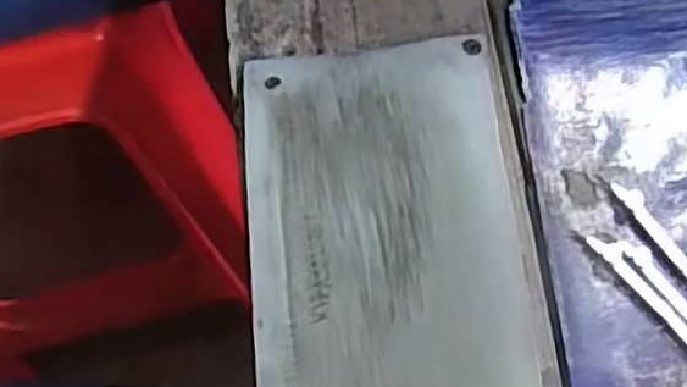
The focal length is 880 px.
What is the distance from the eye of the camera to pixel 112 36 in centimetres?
59.9

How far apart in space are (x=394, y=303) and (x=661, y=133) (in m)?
0.12

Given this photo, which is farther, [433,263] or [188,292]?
[188,292]

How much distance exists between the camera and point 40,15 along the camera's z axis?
1.795 feet

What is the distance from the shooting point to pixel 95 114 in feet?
2.11

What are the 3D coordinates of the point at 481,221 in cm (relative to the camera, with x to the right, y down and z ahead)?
(4.9, 1.0, 30.9)

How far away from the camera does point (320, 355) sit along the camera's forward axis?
294mm

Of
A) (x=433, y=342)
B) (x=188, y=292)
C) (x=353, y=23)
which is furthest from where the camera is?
(x=188, y=292)

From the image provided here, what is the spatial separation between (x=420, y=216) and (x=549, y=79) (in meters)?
0.08

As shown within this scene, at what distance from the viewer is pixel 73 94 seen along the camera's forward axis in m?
0.60

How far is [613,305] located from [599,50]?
10.7cm

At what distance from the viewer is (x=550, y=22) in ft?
1.16

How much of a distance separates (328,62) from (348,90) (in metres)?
0.01

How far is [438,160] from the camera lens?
321 mm

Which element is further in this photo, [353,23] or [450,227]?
[353,23]

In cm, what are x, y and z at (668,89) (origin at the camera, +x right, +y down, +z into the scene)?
(12.7, -4.1, 33.9)

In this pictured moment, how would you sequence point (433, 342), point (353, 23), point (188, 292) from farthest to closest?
point (188, 292) > point (353, 23) > point (433, 342)

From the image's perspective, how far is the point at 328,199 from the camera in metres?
0.32

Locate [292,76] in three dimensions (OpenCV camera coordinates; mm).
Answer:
(-18, -44, 341)

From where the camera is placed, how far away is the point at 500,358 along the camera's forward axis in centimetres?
28.7

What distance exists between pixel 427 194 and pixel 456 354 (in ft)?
0.20
